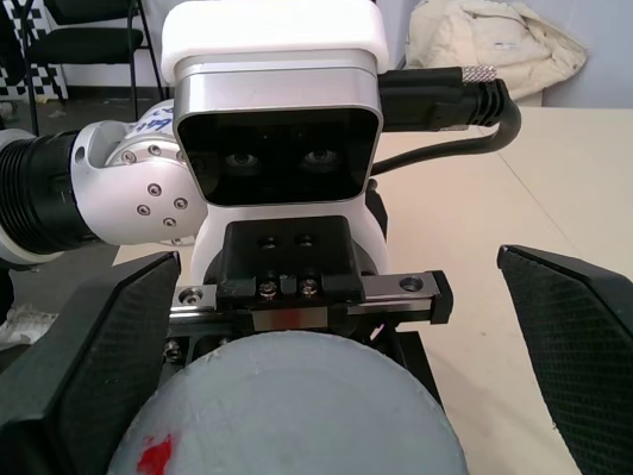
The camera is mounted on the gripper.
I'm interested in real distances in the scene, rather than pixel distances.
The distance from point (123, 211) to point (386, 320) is 4.9in.
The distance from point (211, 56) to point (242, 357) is 2.4in.
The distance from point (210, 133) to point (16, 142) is 6.4in.
